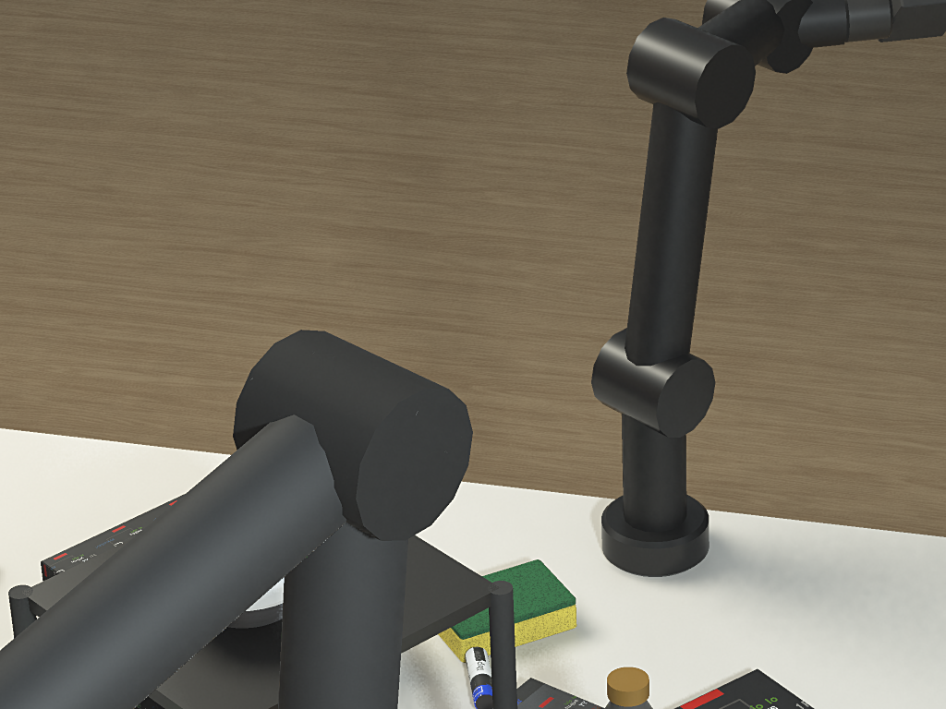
Between pixel (123, 612) and pixel (2, 317), which is further from where the shot was taken?
pixel (2, 317)

Which would the camera see as farther away: pixel (449, 251) or the battery at (479, 678)?
pixel (449, 251)

Answer this for the image: pixel (344, 169) closer to the camera than pixel (770, 666)?
nope

I'd like the distance from the camera to pixel (1, 296).
about 505 cm

Depth estimate for pixel (460, 224), please.
about 519 cm

Tell me the distance between pixel (460, 224) and the battery at (479, 678).
about 249 cm

What distance is there between pixel (1, 296) and pixel (770, 666)?
about 249 cm

Distance of pixel (2, 317) relative to pixel (123, 612)?
about 310 cm

